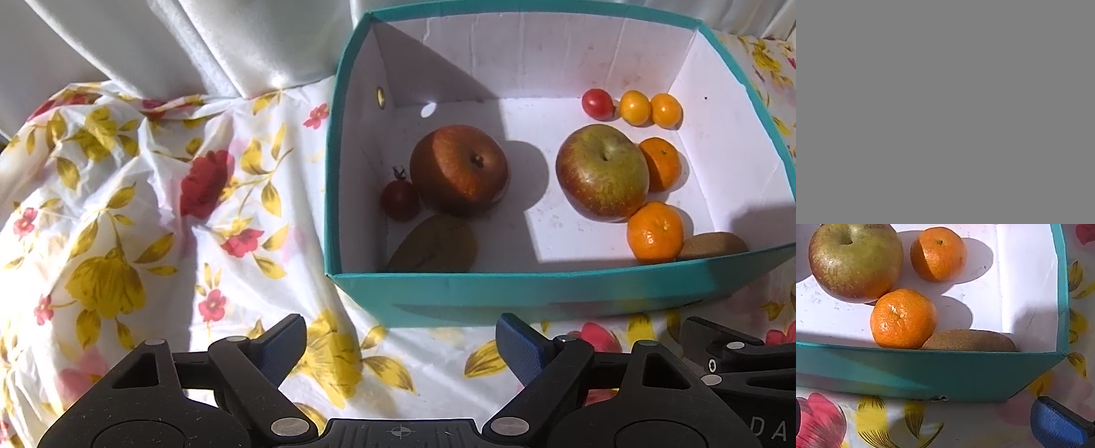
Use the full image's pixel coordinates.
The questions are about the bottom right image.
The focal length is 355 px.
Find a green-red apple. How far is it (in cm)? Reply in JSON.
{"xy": [855, 253], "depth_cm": 23.0}
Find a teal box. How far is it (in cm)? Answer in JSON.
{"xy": [824, 359], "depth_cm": 16.7}
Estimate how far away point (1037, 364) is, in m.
0.16
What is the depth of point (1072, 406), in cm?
24.8
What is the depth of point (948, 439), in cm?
23.8
